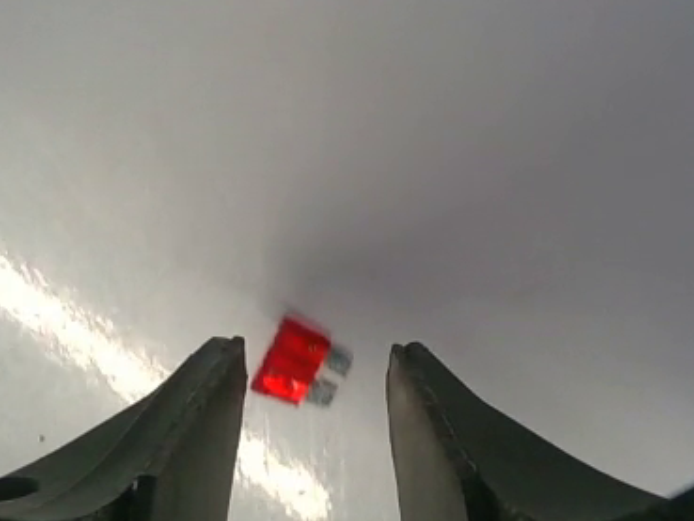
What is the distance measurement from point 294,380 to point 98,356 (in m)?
0.05

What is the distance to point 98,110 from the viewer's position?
15.3 centimetres

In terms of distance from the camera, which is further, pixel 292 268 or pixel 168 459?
pixel 292 268

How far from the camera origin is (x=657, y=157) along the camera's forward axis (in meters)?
0.16

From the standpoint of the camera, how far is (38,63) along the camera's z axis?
0.15m

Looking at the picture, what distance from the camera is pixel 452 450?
88 millimetres

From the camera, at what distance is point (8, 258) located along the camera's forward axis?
163mm

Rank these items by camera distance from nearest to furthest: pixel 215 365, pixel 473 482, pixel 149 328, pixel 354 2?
pixel 473 482 → pixel 215 365 → pixel 354 2 → pixel 149 328

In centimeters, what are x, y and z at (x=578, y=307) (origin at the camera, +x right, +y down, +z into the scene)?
(5.2, 1.1, 16.6)

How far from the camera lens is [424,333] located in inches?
6.61

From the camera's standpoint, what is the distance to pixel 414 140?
0.510 ft

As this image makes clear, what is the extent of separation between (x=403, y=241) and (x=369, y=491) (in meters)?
0.06

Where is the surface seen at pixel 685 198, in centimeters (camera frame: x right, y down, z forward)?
(7.2, -1.3, 15.9)

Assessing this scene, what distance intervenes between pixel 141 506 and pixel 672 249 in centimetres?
13.3

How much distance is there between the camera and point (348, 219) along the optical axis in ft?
0.53

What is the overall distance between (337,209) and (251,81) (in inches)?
1.27

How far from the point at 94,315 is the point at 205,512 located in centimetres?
7.9

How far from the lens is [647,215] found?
16.0 centimetres

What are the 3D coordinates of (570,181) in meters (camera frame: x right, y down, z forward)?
(0.047, -0.017, 0.158)

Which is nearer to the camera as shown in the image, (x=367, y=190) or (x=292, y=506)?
(x=367, y=190)

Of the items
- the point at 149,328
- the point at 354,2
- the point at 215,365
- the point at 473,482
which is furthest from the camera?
the point at 149,328

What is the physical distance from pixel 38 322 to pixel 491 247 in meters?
0.10

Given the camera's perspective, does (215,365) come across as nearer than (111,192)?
Yes
